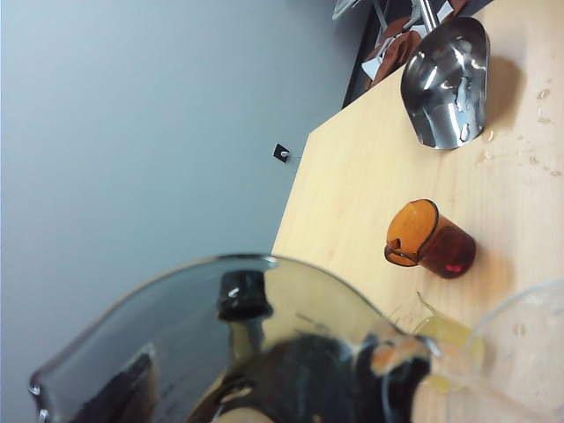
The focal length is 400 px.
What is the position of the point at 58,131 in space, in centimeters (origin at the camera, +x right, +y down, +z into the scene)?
(-88.1, -30.9, 153.5)

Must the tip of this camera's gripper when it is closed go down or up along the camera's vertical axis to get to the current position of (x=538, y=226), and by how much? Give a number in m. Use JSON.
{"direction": "up", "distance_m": 0.026}

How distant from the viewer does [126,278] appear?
1.566 meters

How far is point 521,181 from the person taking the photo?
0.369m

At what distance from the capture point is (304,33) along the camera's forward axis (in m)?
2.551

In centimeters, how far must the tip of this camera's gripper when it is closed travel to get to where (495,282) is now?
30.7

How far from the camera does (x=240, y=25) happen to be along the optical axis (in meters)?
2.229

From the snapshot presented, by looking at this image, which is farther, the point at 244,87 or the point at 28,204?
the point at 244,87

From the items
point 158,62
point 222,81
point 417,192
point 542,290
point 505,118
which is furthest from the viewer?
point 222,81

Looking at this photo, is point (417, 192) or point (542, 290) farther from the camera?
point (417, 192)

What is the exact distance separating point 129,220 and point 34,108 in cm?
53.2

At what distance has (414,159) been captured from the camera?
519 millimetres

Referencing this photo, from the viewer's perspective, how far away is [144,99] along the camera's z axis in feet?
5.875

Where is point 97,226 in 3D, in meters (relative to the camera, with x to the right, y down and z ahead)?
(-0.740, 0.052, 1.549)

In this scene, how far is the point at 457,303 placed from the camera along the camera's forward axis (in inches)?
14.19

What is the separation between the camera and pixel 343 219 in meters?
0.588

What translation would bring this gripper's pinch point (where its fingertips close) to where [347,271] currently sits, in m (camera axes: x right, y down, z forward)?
(0.085, 0.039, 0.423)

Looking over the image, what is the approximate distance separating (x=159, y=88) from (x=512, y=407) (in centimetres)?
187.4

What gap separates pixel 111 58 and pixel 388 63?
153.3cm

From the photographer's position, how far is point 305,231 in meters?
0.670

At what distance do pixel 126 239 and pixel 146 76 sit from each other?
75.3cm

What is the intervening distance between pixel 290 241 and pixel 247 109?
158.9cm

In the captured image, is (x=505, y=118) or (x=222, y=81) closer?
(x=505, y=118)

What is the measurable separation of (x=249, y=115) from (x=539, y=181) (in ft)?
6.296

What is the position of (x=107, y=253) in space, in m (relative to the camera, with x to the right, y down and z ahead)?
(-0.699, 0.157, 1.547)

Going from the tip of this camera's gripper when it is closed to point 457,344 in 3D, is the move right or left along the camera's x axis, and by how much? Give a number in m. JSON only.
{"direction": "right", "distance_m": 0.143}

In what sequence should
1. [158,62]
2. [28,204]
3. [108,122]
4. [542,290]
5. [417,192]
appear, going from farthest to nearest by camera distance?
1. [158,62]
2. [108,122]
3. [28,204]
4. [417,192]
5. [542,290]
